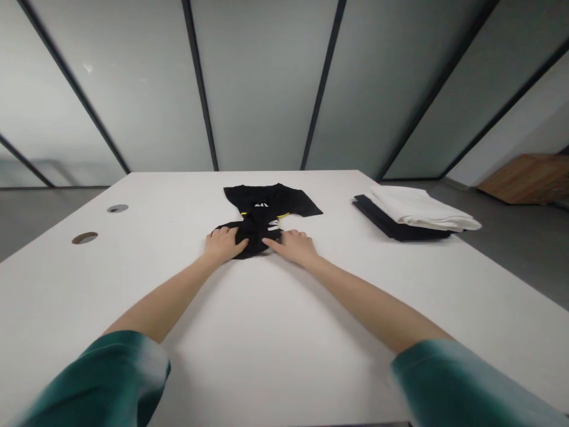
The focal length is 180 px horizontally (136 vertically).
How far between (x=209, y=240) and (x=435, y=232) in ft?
2.107

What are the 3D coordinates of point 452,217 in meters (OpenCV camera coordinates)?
(0.409, 0.012, 0.534)

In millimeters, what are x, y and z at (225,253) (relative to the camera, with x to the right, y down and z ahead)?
(-137, 123, 409)

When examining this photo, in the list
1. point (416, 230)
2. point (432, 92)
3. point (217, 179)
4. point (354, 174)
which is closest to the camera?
point (416, 230)

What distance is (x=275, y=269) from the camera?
16.91 inches

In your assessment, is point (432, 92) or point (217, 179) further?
point (432, 92)

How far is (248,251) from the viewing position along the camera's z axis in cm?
46.4

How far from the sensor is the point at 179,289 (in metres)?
0.310

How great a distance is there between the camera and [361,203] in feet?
2.383

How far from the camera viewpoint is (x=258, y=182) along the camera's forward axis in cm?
83.6

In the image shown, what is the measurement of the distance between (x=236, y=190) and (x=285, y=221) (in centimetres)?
30.0

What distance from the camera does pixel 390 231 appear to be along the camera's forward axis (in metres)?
0.607

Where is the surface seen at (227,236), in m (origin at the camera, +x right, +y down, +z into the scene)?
(-0.146, 0.076, 0.450)

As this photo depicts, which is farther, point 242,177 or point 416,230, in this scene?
point 242,177

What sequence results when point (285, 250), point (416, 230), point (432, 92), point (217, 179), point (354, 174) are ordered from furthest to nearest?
1. point (432, 92)
2. point (354, 174)
3. point (217, 179)
4. point (416, 230)
5. point (285, 250)

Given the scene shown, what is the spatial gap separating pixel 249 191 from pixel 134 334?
626 millimetres

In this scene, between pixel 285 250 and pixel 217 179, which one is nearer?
pixel 285 250

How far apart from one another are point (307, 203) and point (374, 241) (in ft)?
0.859

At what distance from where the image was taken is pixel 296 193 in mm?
746

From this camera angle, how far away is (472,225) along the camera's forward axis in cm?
53.5

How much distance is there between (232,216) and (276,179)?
1.271ft

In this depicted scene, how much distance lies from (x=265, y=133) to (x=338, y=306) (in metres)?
2.006

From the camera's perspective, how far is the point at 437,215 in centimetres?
53.8
